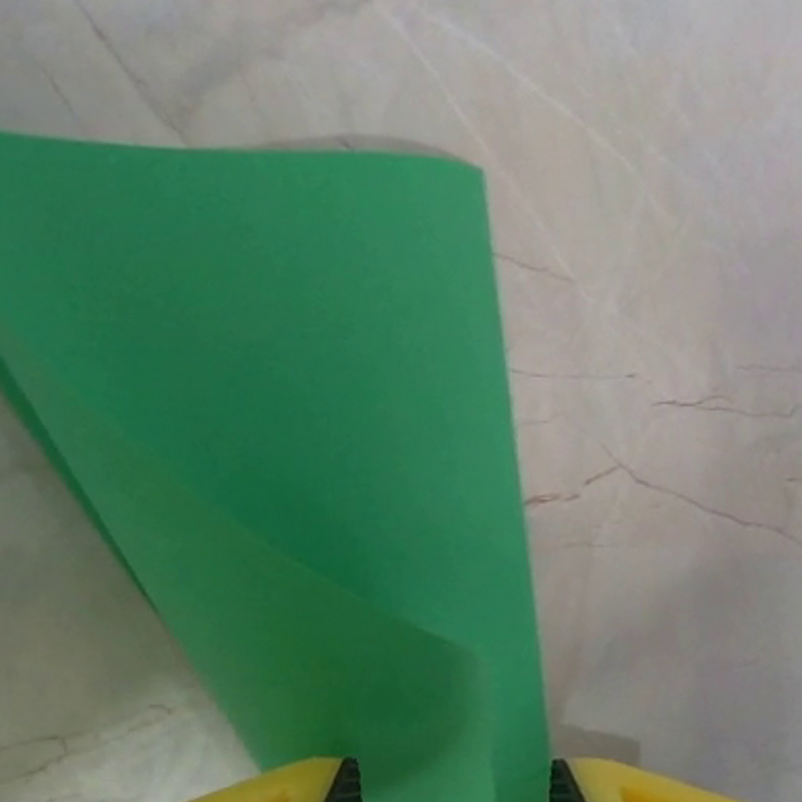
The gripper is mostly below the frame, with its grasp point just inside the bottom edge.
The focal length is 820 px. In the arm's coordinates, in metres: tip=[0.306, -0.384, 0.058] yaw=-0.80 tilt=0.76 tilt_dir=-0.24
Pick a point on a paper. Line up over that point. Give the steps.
Paper: pixel (276, 450)
Where the gripper would land: (328, 729)
Gap right in the picture: about -0.006 m
Gap up in the picture: about 0.040 m
Picture right, in the arm's axes = (cos(yaw), sin(yaw)) = (cos(-0.80), sin(-0.80)) = (0.697, -0.717)
Picture up, in the arm's axes = (-sin(yaw), cos(yaw)) = (0.717, 0.697)
Move = gap right * picture right + gap up * picture up = -0.006 * (0.697, -0.717) + 0.040 * (0.717, 0.697) = (0.024, 0.032) m
New position = tip + move = (0.306, -0.384) + (0.024, 0.032) = (0.330, -0.352) m
Distance to move = sqrt(0.024^2 + 0.032^2) = 0.040 m
Lined up already (within 0.02 m)? 0.040 >= 0.02, so no
